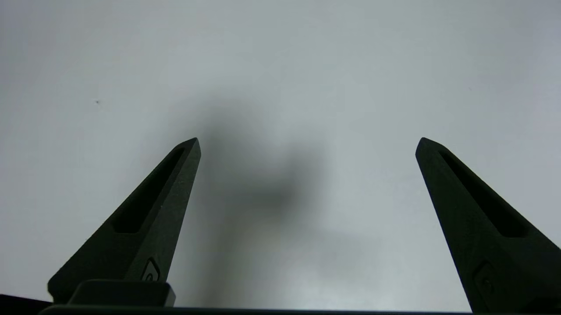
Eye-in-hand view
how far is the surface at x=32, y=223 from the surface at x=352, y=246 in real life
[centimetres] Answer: 30.8 centimeters
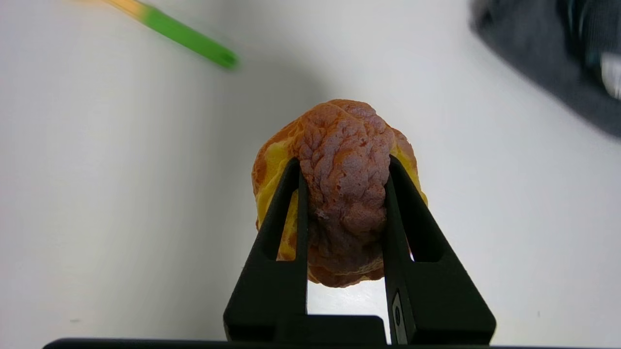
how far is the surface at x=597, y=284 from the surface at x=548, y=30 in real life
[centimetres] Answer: 23.6 centimeters
